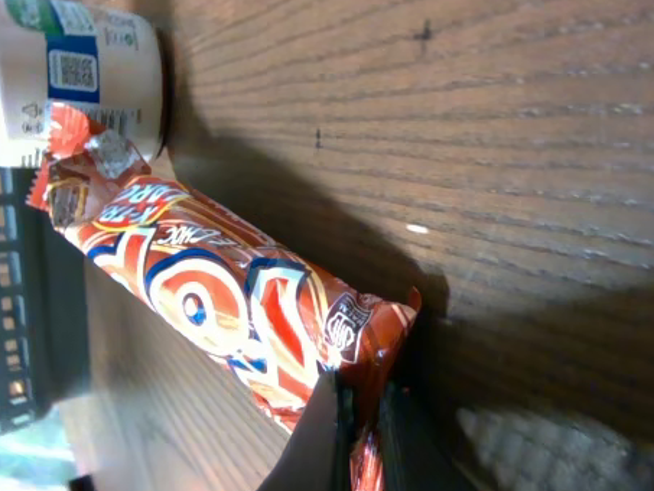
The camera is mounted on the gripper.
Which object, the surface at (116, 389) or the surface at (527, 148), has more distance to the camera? the surface at (116, 389)
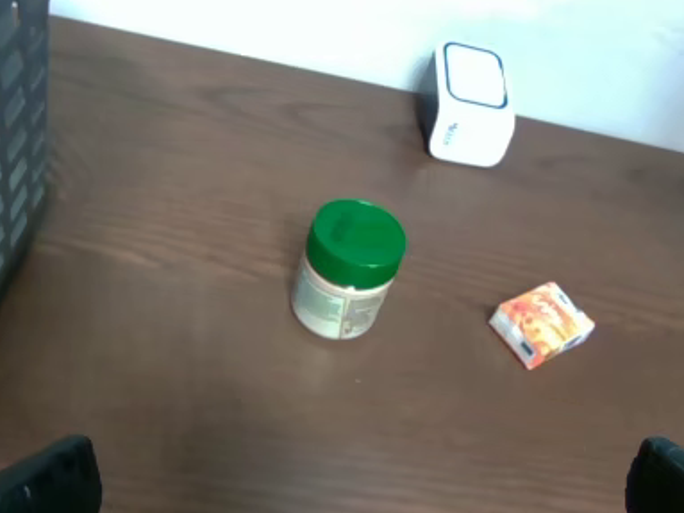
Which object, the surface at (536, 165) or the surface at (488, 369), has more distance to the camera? the surface at (536, 165)
